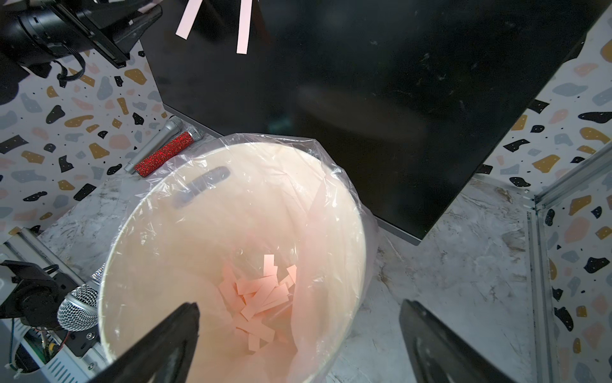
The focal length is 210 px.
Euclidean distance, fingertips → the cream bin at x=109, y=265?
21.8 centimetres

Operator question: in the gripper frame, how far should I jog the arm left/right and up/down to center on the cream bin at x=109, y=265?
18.8 centimetres to the left and 6.5 centimetres down

